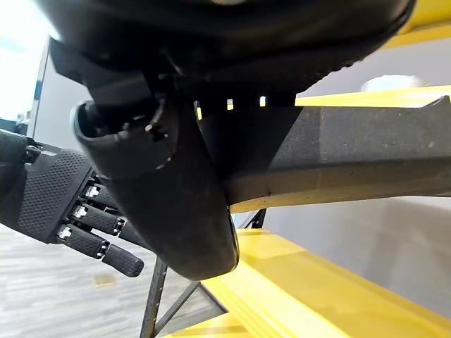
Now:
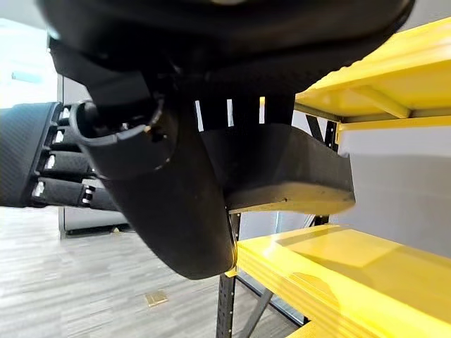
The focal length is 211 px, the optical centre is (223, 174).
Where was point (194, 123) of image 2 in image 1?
on the gripper
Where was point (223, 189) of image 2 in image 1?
on the gripper
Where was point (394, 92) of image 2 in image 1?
hidden
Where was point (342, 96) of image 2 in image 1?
hidden
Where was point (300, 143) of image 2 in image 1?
on the gripper
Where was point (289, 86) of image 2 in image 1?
on the gripper
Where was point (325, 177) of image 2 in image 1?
on the gripper
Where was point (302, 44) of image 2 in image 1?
on the gripper
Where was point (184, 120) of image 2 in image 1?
on the gripper
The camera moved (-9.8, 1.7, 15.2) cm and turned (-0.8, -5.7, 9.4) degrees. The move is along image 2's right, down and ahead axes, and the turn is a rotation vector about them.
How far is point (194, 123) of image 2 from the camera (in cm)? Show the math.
Match in image 1: it moves with the camera, so can't triangulate
Depth by eye ≈ 7.0 cm
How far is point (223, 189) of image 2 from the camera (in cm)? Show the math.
Match in image 1: it moves with the camera, so can't triangulate
Depth by eye ≈ 9.3 cm
